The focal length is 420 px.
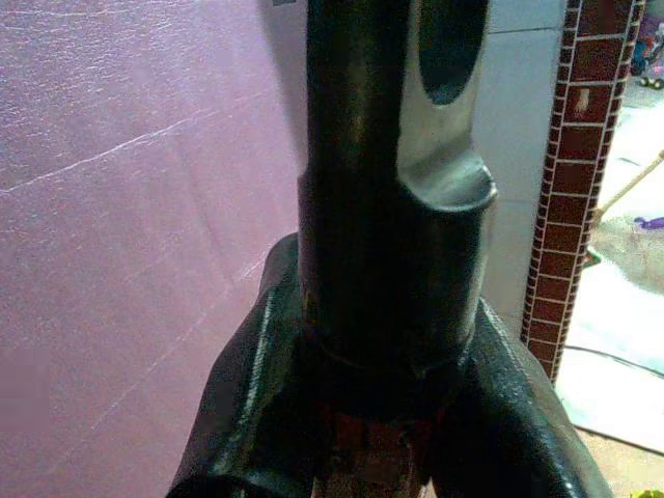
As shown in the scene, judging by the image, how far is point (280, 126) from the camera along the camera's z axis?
482mm

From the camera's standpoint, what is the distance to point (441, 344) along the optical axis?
5.7 centimetres

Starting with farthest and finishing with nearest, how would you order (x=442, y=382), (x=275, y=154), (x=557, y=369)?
(x=557, y=369)
(x=275, y=154)
(x=442, y=382)

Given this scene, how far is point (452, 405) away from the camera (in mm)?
62

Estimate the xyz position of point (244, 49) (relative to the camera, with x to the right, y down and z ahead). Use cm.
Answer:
(-9.2, -19.7, 41.6)

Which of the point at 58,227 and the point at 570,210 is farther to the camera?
the point at 570,210

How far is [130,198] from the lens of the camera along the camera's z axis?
0.321 metres

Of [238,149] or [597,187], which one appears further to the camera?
[597,187]

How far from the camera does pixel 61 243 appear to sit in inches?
10.97

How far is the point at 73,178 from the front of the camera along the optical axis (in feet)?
0.922

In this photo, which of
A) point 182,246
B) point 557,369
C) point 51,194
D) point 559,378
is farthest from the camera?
point 559,378

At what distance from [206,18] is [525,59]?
0.376 m

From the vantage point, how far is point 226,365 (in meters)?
0.061

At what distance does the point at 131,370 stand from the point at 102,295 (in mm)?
71

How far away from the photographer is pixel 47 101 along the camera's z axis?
10.31 inches

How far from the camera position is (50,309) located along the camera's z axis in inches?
10.91

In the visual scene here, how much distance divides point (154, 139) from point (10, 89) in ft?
0.329

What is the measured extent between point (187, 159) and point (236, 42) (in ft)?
0.431

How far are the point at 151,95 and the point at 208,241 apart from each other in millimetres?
134

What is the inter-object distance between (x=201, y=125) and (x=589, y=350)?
3.243 ft

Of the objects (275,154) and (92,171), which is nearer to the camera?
(92,171)

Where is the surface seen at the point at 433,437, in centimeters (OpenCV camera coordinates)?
(1.5, 2.9, 6.4)

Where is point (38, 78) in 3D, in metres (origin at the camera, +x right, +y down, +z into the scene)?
(-0.182, -0.104, 0.256)
